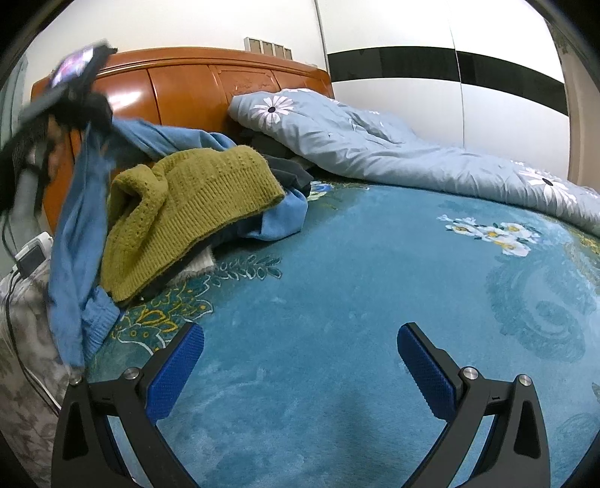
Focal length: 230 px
I want to know how far the wooden headboard at pixel (180, 86) is from the camera. (Unit: millimetres) Number only.

543

Find the real distance, not the image one, between the spot at pixel (404, 99) and the wooden headboard at pixel (180, 86). (Unit: millimetres) Number only.

1531

Say how far the spot at pixel (231, 75) is from the spot at pixel (200, 372). (Unit: millimetres) Number only.

1015

Check: the spot at pixel (249, 271) nearer than 120 millimeters to camera? (yes/no)

No.

